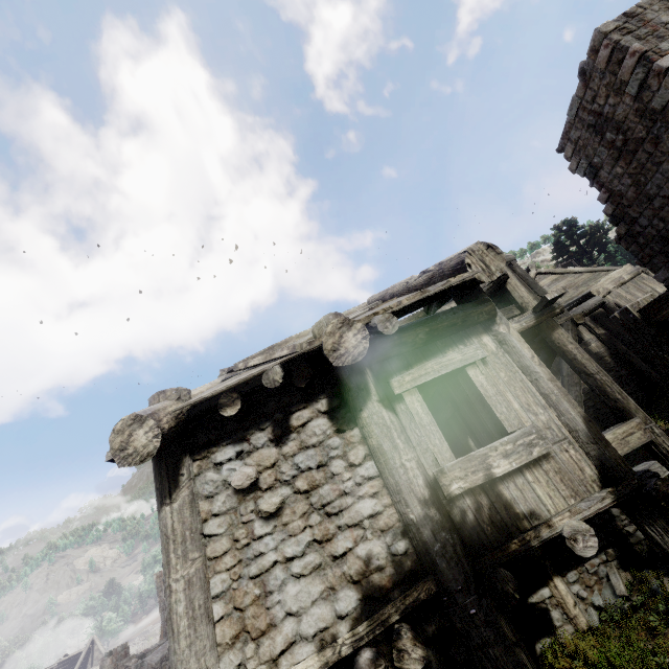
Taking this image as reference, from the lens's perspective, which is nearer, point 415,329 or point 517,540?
point 517,540

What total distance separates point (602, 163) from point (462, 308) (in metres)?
11.7

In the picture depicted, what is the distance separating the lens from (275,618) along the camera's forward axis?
3.34 metres

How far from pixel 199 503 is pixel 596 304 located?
735 inches

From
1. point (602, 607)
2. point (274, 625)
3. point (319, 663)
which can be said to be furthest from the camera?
point (602, 607)

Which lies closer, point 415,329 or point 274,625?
point 274,625

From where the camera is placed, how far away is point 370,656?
121 inches

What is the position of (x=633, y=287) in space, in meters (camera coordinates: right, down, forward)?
(16.09, -2.50, 17.97)

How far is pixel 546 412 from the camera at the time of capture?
4137mm

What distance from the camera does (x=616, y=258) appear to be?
5425 centimetres

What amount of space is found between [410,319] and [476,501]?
31.0ft

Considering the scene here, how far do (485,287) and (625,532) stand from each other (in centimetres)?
610

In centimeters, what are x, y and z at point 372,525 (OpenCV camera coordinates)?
(42, 208, 365)

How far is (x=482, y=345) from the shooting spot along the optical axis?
15.3ft

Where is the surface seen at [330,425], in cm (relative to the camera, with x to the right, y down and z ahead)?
(-5, 116, 423)

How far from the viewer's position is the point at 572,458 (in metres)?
3.88

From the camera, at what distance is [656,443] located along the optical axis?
6.00 meters

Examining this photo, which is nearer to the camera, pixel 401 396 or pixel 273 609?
pixel 273 609

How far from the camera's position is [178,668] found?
10.3 ft

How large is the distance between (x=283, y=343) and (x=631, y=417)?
8206 millimetres

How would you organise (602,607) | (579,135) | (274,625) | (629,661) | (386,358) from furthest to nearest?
(579,135) > (602,607) > (629,661) > (386,358) > (274,625)

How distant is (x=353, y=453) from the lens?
4043 mm

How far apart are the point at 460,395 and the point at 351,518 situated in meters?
4.01
